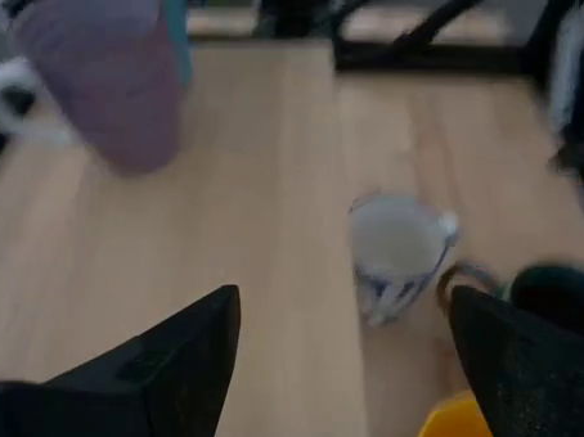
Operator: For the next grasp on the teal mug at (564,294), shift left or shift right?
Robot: Should be right.
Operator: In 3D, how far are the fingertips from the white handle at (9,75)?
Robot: Something like 251 mm.
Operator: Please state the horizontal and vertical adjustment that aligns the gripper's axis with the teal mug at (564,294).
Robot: The in-plane displacement from the gripper axis to the teal mug at (564,294) amounts to 193 mm to the right and 105 mm down.
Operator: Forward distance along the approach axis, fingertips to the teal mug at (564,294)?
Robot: Still 204 mm.
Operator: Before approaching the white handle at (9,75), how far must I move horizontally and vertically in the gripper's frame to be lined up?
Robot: Shift 186 mm to the left and 61 mm up.
